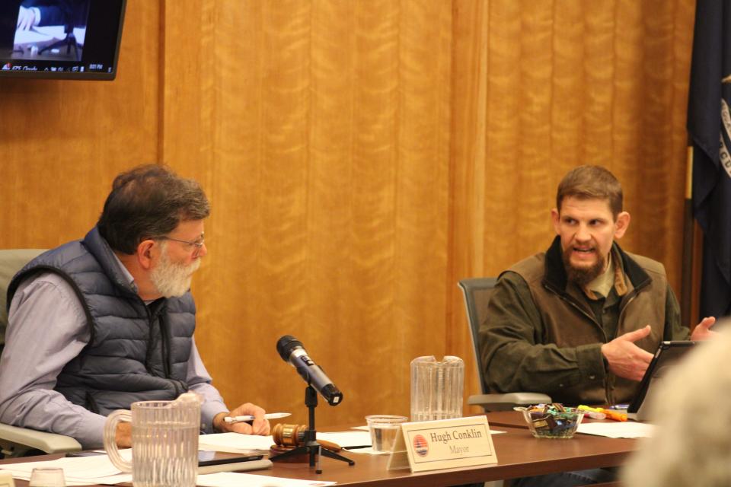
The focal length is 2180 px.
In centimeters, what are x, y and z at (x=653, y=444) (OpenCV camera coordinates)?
(17, 12, 130)

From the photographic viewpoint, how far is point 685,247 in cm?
1114

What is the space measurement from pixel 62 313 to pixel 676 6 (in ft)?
21.1

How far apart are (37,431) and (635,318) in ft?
8.41

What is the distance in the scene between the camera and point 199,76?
8527mm

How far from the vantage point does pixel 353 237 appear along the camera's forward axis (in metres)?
9.54

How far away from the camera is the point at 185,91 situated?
844 cm

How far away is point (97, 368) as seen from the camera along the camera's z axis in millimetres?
5767

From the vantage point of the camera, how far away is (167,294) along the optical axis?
19.6ft

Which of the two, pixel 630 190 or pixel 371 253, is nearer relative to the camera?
pixel 371 253

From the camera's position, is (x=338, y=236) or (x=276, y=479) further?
(x=338, y=236)

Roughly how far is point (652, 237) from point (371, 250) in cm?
237

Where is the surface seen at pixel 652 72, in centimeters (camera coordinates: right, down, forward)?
(150, -89, 1140)

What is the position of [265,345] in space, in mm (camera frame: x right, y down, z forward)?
(-416, 422, 9041)

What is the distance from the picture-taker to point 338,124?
9386 millimetres

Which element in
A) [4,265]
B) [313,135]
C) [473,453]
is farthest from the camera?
[313,135]

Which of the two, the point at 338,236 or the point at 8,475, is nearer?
the point at 8,475

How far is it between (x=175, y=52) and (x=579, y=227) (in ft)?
6.34

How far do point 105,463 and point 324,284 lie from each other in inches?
200

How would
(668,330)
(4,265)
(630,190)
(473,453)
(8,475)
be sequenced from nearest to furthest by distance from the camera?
1. (8,475)
2. (473,453)
3. (4,265)
4. (668,330)
5. (630,190)

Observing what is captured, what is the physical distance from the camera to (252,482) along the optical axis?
4.00m

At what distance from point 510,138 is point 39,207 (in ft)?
10.8

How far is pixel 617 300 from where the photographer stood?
7.34 metres
